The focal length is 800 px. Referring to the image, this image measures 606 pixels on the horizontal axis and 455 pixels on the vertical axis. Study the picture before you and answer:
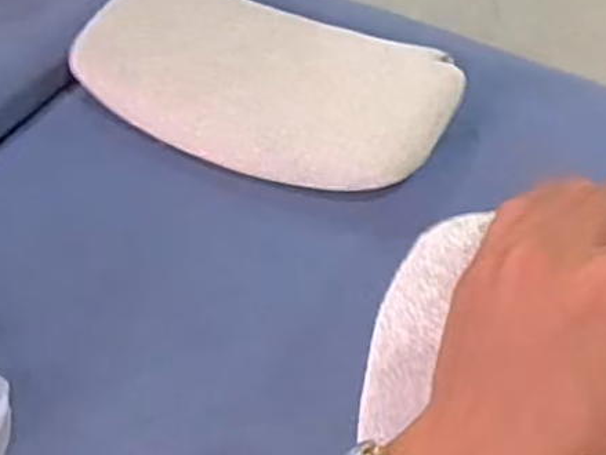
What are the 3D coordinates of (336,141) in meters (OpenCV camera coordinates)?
(0.036, -0.092, 0.843)

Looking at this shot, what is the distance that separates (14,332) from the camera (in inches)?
30.84

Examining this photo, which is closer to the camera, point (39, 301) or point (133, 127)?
point (39, 301)

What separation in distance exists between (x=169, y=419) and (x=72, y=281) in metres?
0.185

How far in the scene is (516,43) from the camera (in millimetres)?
2100

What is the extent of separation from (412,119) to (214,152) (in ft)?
0.717

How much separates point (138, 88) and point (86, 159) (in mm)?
99

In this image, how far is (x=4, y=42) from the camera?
4.078 feet

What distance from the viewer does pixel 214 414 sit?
0.720 m

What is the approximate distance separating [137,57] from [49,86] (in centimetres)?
12.0

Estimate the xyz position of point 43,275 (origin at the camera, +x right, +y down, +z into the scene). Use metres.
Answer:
(-0.253, 0.045, 0.817)

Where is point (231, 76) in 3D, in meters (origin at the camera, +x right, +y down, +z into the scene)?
(-0.080, -0.173, 0.910)

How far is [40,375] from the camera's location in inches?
29.71

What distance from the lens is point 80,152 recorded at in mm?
910

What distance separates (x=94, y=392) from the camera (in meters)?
0.733

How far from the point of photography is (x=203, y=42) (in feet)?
3.067

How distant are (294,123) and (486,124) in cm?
21.7

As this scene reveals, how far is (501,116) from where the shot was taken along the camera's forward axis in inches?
34.87

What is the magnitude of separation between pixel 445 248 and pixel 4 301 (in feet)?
1.977
